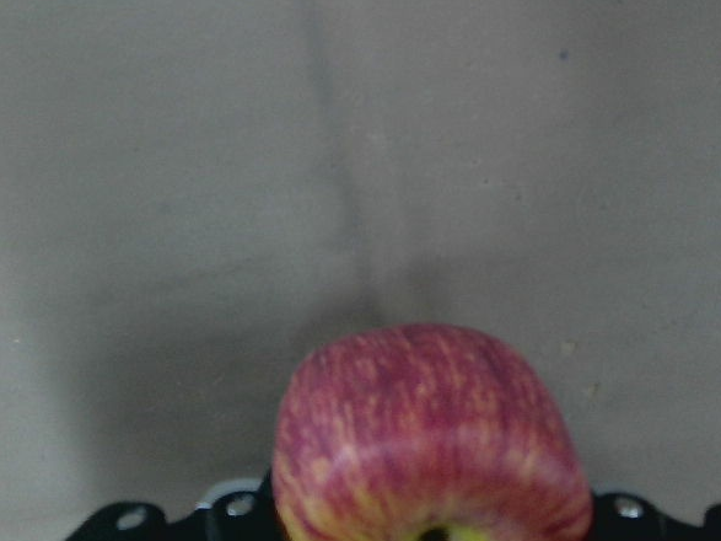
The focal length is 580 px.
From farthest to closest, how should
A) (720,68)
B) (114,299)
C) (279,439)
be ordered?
(114,299) > (720,68) > (279,439)

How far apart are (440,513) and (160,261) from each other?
0.105m

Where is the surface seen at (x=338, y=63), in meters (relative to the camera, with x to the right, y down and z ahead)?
(-0.006, -0.055, 0.150)

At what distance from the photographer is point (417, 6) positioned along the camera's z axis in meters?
0.147

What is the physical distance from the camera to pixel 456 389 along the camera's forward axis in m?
0.106

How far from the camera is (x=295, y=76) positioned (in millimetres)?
152

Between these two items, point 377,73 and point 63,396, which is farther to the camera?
point 63,396

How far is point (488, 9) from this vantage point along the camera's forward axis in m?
0.146

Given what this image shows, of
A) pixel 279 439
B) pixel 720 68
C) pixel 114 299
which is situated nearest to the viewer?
pixel 279 439

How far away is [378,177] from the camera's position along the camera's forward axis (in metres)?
0.156

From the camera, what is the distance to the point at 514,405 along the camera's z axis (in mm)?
106

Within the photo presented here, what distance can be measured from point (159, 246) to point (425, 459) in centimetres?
10.1

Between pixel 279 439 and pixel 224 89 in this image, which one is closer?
pixel 279 439

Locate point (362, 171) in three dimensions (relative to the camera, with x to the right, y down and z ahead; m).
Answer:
(0.001, -0.027, 0.156)

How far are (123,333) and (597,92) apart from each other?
0.148 meters

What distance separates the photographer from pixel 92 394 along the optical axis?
0.173 m

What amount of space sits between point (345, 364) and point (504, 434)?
33 millimetres

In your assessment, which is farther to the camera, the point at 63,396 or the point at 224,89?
the point at 63,396

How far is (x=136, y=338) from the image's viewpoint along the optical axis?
0.553 feet

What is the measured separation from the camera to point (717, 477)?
16.7 cm

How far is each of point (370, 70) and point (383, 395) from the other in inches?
3.45

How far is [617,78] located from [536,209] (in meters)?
0.039

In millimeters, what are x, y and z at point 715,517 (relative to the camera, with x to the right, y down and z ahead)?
(64, 45, 103)
